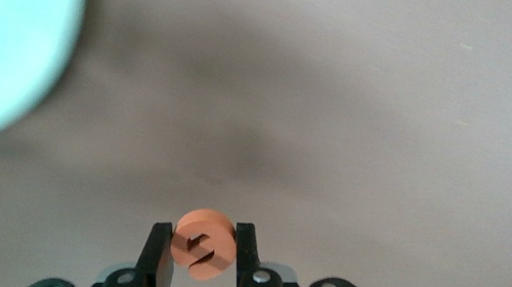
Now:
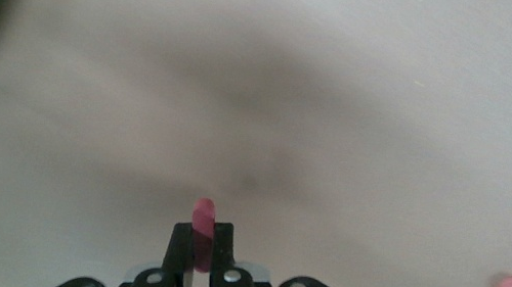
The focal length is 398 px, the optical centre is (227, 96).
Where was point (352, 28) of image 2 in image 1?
[405, 78]
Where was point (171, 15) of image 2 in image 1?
[238, 67]
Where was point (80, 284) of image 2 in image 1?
on the gripper
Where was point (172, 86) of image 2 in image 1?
[235, 130]
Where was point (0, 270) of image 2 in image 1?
out of view
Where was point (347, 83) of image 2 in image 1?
[397, 126]
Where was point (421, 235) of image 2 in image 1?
[454, 254]
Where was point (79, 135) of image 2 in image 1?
[143, 175]
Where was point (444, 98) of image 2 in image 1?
[483, 138]
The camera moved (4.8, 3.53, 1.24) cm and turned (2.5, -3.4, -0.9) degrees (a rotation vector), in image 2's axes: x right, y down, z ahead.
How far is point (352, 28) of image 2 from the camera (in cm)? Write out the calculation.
Same point in image 1: (405, 78)
Lens distortion: small
Without the rotation = (405, 78) rotated by (-2.5, 3.4, 0.9) degrees = (434, 98)
Shift in x = 434 - 352 = 82 px
Pixels from centre = 434 - 227 = 207 px
Depth = (focal length × move right - pixels from centre × move ahead) / shift = (398 × 4.8 - 207 × 1.24) / 82 = (1910.4 - 256.68) / 82 = 1653.72 / 82 = 20.2 cm
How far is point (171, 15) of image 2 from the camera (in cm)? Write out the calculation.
Same point in image 1: (238, 67)
Lens distortion: small
Without the rotation = (238, 67) rotated by (-2.5, 3.4, 0.9) degrees = (262, 85)
Shift in x = 262 - 171 = 91 px
Pixels from centre = 262 - 227 = 35 px
Depth = (focal length × move right - pixels from centre × move ahead) / shift = (398 × 4.8 - 35 × 1.24) / 91 = (1910.4 - 43.4) / 91 = 1867 / 91 = 20.5 cm
